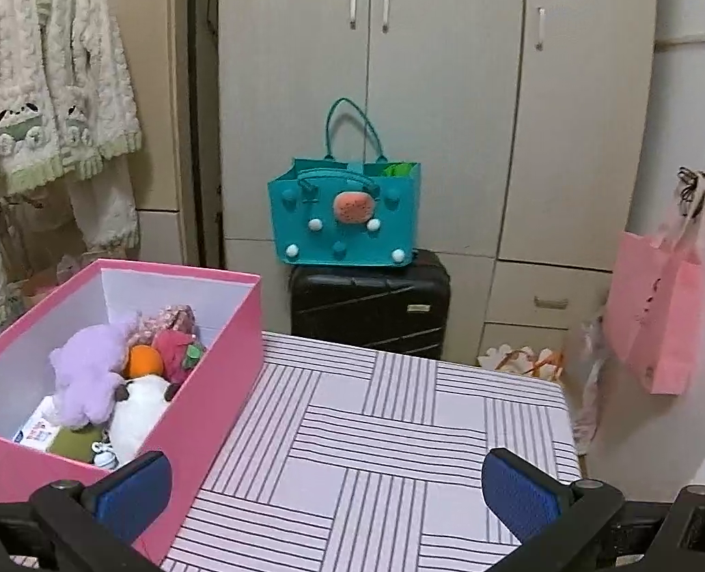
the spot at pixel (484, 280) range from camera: 132.7 centimetres
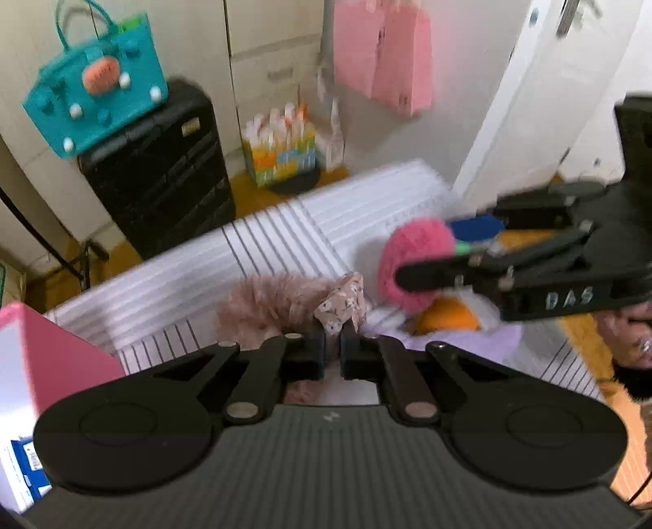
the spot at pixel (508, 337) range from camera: 16.9 centimetres
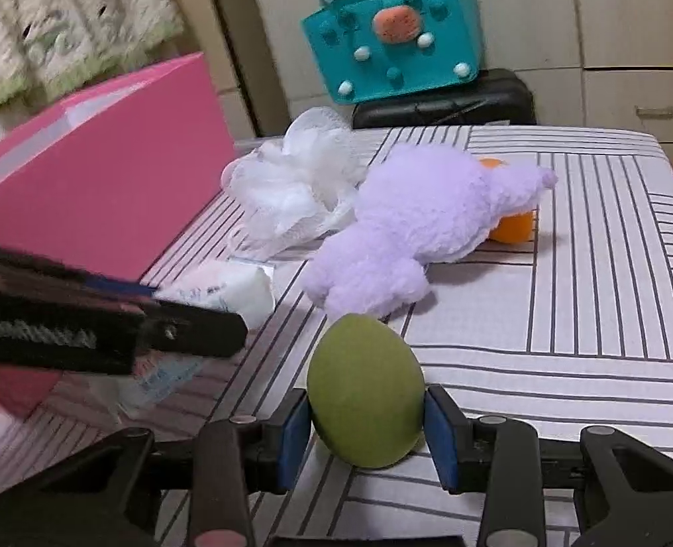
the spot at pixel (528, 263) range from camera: 23.7 centimetres
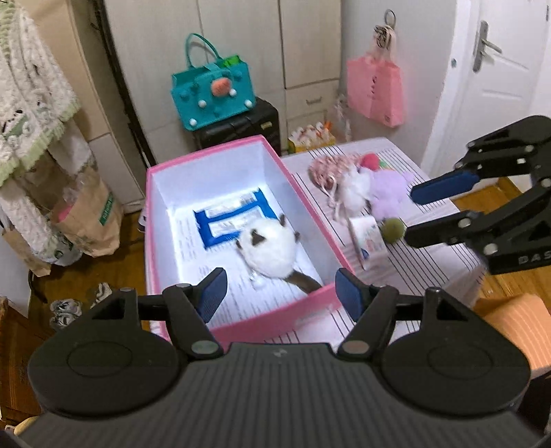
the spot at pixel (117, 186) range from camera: 121.4 centimetres
